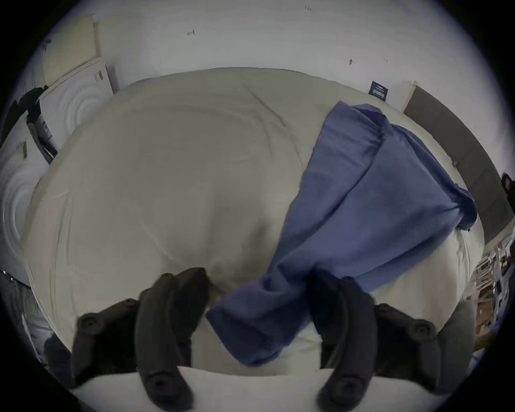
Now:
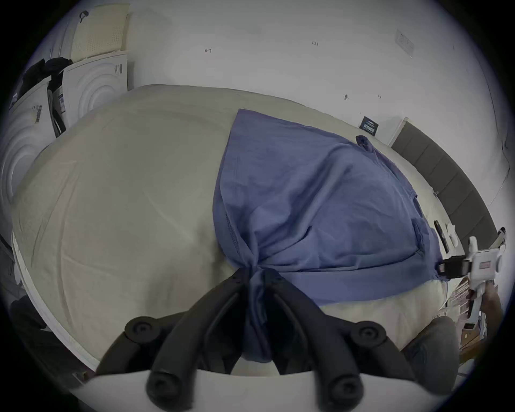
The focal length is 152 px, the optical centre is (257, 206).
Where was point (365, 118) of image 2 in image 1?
[374, 83]
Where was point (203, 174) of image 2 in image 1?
[213, 186]
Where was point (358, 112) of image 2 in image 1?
[366, 78]
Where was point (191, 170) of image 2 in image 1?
[196, 184]
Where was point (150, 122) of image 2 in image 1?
[138, 125]
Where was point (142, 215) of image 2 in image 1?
[149, 258]
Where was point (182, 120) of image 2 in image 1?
[174, 114]
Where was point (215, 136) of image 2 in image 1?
[218, 128]
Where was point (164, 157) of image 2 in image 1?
[160, 169]
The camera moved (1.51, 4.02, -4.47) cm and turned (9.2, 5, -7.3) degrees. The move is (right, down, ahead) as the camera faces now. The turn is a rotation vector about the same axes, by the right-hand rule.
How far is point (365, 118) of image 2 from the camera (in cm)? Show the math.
In image 1: (374, 83)
Lens distortion: too large to triangulate
Depth by eye ≈ 87.8 cm
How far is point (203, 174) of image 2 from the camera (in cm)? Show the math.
In image 1: (213, 186)
Lens distortion: small
With the camera's turn undone = (213, 186) rotated by (-9.2, -5, 7.3) degrees = (200, 204)
Parallax in y = 204 - 174 = 30 px
Pixels from centre = 204 - 206 = -2 px
Depth = (focal length · move down - pixels from centre · move ahead) / parallax = (152 · 4.02 - (-2) · (-4.47)) / 30 = (611.04 - 8.94) / 30 = 602.1 / 30 = 20.1 cm
